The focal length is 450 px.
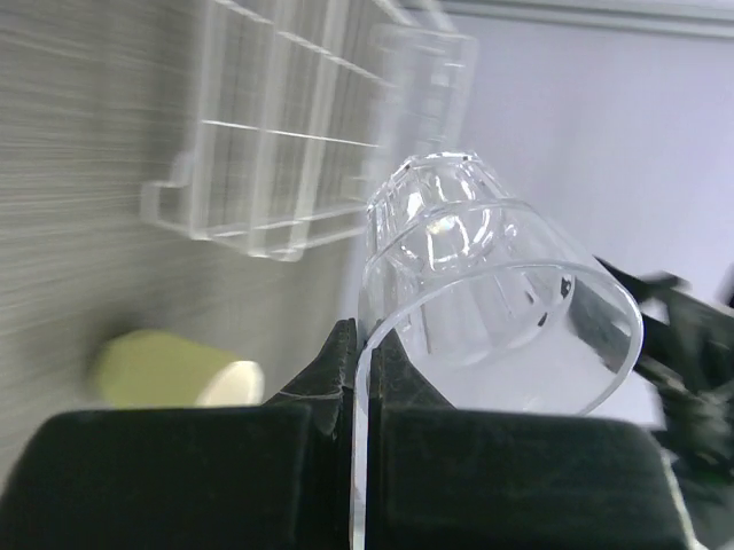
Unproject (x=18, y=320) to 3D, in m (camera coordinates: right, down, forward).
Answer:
(-0.229, 0.029, 0.291)

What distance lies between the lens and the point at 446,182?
15.6cm

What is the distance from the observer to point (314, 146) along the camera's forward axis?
0.578 metres

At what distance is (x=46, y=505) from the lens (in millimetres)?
29

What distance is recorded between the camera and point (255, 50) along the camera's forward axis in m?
0.424

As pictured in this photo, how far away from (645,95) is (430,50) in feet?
1.082

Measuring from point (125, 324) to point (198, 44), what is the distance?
0.240 metres

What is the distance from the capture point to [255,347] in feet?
1.929

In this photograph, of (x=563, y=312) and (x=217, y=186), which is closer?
(x=563, y=312)

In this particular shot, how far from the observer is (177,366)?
333 mm

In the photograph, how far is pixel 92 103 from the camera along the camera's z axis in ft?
0.966

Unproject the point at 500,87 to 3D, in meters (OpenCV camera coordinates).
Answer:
(0.214, -0.304, 0.714)

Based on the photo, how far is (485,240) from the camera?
122mm

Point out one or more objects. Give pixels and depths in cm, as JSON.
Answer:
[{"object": "rack", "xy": [299, 127], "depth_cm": 53.1}]

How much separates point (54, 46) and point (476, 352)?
297 mm

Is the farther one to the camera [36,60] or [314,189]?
[314,189]

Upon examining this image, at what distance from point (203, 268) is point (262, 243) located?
0.098 meters
